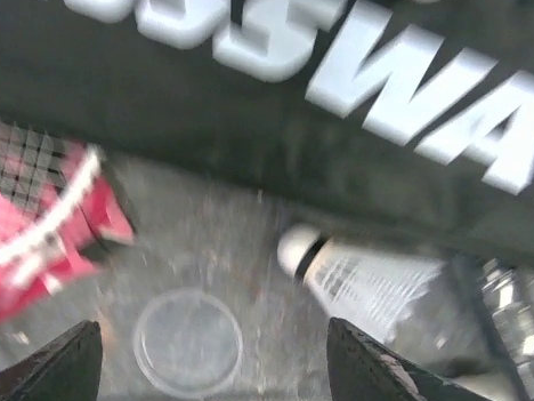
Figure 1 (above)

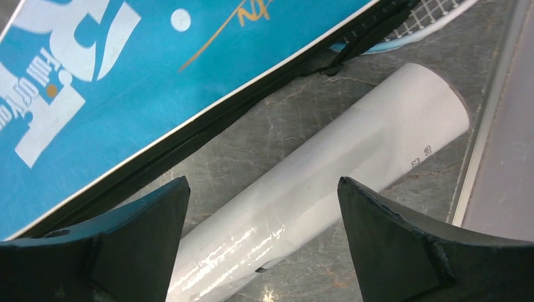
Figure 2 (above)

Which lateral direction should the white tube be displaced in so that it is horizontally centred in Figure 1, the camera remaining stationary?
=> Left.
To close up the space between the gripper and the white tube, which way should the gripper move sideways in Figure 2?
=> Right.
